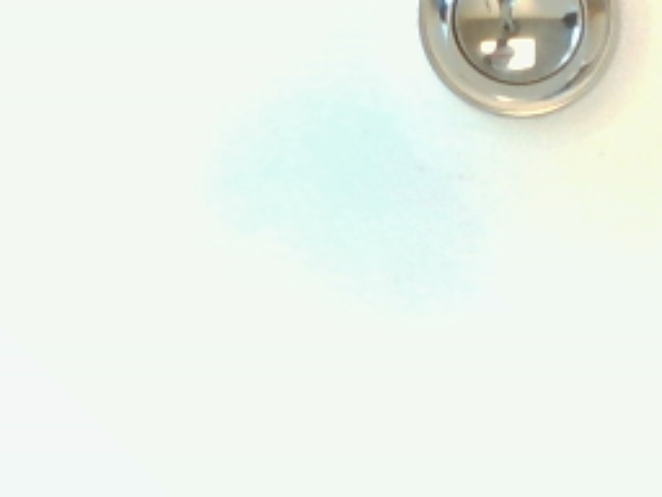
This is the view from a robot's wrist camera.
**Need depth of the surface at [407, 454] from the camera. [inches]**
15.8 inches

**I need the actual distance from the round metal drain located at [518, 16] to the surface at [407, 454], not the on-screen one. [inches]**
4.5 inches

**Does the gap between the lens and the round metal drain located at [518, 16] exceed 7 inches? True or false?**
true

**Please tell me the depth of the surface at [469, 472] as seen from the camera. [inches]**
15.8 inches

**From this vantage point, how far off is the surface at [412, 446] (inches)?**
15.8 inches

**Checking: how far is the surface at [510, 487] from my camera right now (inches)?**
15.7 inches

